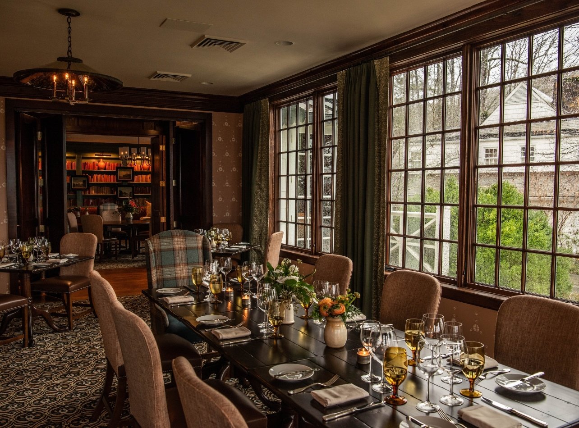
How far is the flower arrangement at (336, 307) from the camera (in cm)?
219.1
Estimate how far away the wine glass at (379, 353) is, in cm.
169.6
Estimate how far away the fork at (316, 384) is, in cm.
174.6
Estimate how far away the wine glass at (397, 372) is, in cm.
162.3
